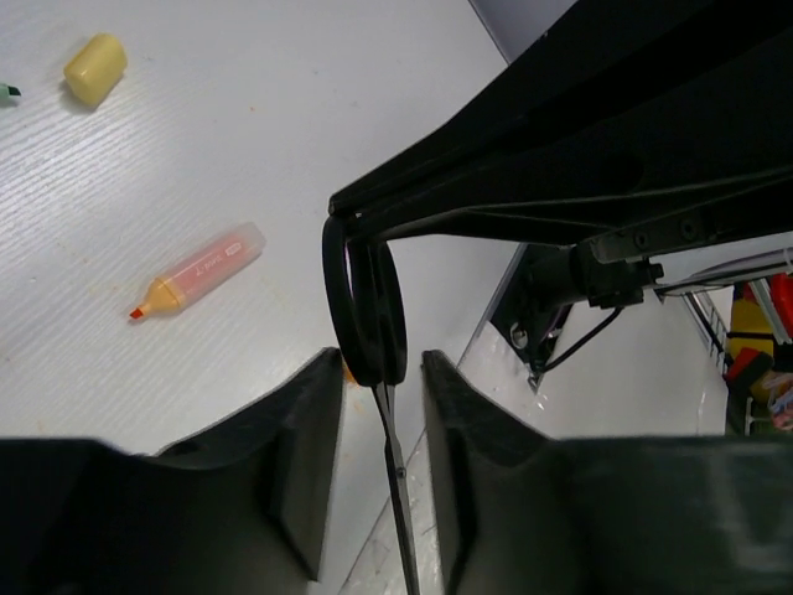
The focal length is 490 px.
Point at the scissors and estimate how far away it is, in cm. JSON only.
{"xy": [362, 282], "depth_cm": 13.4}
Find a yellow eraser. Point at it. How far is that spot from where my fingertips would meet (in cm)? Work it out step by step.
Where the fingertips would meet: at (381, 357), depth ≈ 14.9 cm
Yellow eraser: at (94, 71), depth ≈ 28.8 cm
Ahead = object depth − fingertip depth = 28.8 − 14.9 = 13.9 cm
Right of the fingertips ≈ -17.8 cm
Down from the fingertips ≈ -15.6 cm
Straight-line distance = √(ahead² + right² + down²) = √(13.9² + (-17.8)² + (-15.6)²) = 27.4 cm
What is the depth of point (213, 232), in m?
0.337
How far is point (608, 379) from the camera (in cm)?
65.9
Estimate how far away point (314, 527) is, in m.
0.098
